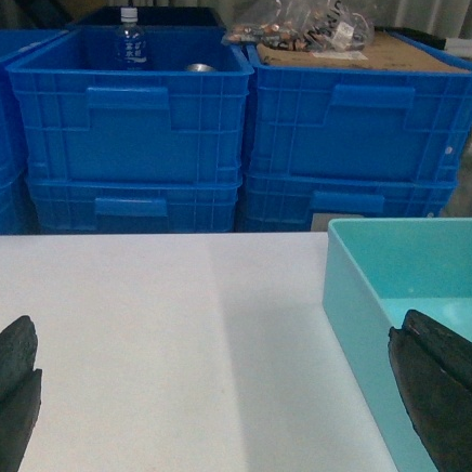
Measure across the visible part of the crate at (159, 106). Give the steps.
Physical size ≈ 29.1 cm
Endpoints: (21, 106), (244, 106)
Size in pixels = 244 - 21 = 223 px
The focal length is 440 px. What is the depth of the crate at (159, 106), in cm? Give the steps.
Distance from the camera = focal length * physical size / size in pixels = 440 * 29.1 / 223 = 57.4 cm
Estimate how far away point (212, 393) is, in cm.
37.7
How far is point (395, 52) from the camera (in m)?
0.750
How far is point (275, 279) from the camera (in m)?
0.515
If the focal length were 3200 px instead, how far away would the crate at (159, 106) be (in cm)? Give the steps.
Distance from the camera = focal length * physical size / size in pixels = 3200 * 29.1 / 223 = 417.6 cm
